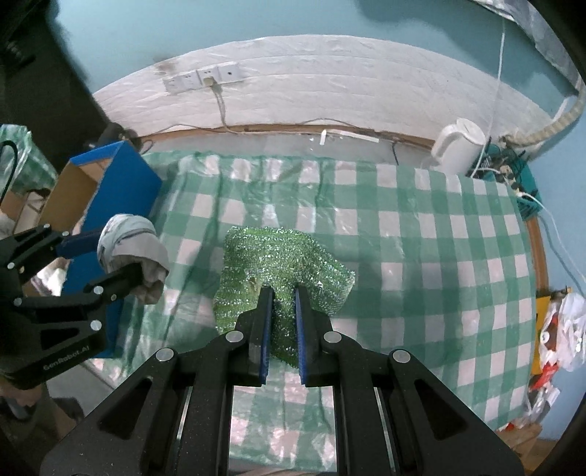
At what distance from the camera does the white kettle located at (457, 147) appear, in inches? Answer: The white kettle located at (457, 147) is at a depth of 19.9 inches.
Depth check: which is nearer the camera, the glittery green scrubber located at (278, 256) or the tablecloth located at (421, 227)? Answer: Of the two, the glittery green scrubber located at (278, 256) and the tablecloth located at (421, 227), the one nearest the camera is the glittery green scrubber.
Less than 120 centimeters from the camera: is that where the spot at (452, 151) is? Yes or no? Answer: yes
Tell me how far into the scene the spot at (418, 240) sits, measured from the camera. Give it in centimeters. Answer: Measured from the camera, the spot at (418, 240) is 26.0 centimeters away.
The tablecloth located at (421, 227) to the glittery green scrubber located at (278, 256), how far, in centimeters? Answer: The real-world distance between the tablecloth located at (421, 227) and the glittery green scrubber located at (278, 256) is approximately 23.1 centimeters.
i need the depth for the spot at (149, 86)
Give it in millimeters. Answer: The distance from the camera to the spot at (149, 86) is 670 millimeters.
